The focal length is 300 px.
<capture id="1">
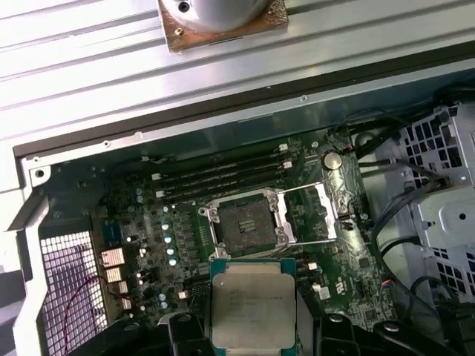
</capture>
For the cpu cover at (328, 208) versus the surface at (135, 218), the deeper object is the surface at (135, 218).
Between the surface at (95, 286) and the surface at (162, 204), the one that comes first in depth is the surface at (95, 286).
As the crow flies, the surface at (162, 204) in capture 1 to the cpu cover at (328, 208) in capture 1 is 18 cm.
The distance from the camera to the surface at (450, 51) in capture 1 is 20 cm.
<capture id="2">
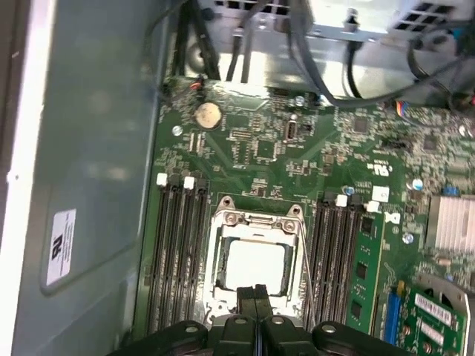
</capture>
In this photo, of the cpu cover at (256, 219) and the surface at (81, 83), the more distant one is the cpu cover at (256, 219).
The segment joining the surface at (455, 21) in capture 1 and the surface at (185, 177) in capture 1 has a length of 39 cm.
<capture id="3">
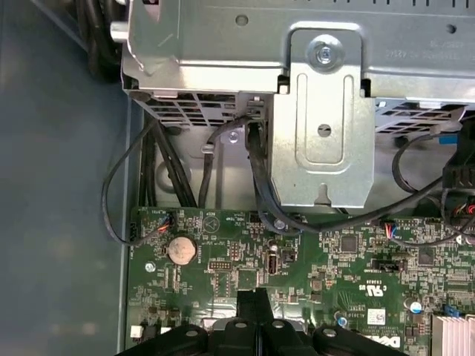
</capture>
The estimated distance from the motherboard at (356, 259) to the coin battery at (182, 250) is 13 cm.
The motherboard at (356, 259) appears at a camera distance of 22 cm.
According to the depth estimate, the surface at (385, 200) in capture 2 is 24 cm from the camera.
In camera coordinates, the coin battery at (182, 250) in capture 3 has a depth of 21 cm.
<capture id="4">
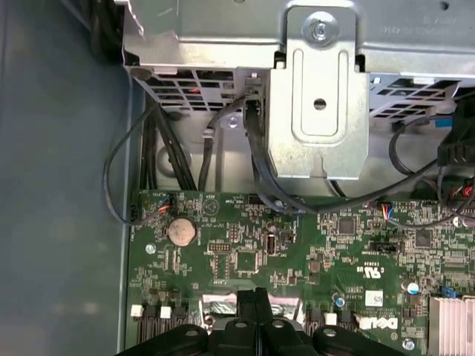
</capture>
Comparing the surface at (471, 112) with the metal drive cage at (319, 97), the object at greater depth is the surface at (471, 112).
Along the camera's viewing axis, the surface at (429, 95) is 17 cm out.
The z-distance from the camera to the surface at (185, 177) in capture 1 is 34 cm.
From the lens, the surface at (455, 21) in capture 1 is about 37 cm away.
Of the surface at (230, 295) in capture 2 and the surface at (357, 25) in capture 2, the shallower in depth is the surface at (357, 25) in capture 2.
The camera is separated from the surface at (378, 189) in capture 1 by 36 cm.
